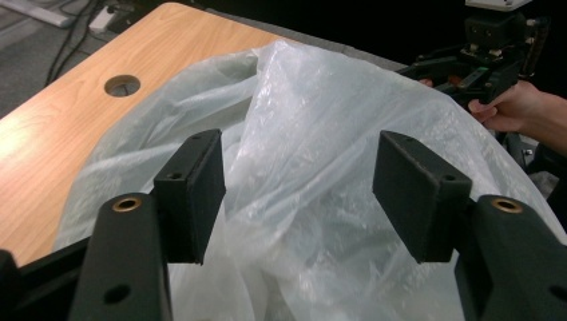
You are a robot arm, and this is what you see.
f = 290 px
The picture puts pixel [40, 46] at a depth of 138.9 cm.
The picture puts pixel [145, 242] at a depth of 6.2 cm.
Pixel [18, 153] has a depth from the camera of 34.1 cm.
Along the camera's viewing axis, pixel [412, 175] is 8.7 cm out.
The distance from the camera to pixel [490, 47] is 30.5 cm.
